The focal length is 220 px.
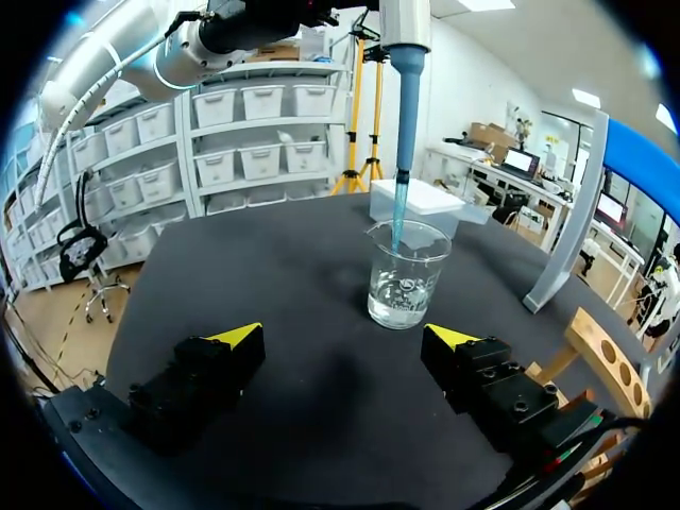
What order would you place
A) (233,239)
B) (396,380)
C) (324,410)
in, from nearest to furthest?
(324,410) < (396,380) < (233,239)

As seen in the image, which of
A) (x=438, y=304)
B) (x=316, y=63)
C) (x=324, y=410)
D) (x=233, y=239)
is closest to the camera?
(x=324, y=410)

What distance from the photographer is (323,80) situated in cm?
157.1

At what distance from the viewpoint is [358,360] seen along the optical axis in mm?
163

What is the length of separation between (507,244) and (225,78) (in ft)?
6.224

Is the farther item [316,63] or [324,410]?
[316,63]

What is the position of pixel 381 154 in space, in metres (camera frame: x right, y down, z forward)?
(0.397, -0.988, 2.210)

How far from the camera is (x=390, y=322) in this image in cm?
18.6

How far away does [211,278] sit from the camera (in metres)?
0.234

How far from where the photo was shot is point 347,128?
1.461 metres

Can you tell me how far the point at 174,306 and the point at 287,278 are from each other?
138 millimetres

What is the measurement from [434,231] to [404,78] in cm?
12.6

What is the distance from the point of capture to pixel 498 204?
2.504 m

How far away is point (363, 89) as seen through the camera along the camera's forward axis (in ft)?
5.778

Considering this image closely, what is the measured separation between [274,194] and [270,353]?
5.914 ft

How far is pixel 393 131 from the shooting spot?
2116 mm

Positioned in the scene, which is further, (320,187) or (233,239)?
(320,187)

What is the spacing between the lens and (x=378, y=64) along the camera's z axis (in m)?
1.351

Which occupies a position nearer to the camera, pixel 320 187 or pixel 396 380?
pixel 396 380

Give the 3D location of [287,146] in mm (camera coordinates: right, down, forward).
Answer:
(-389, -697, 1390)

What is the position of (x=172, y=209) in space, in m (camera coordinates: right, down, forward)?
(-1.353, -0.301, 1.370)

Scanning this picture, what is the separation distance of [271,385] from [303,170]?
1.598 meters

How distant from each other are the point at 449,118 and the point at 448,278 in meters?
2.967
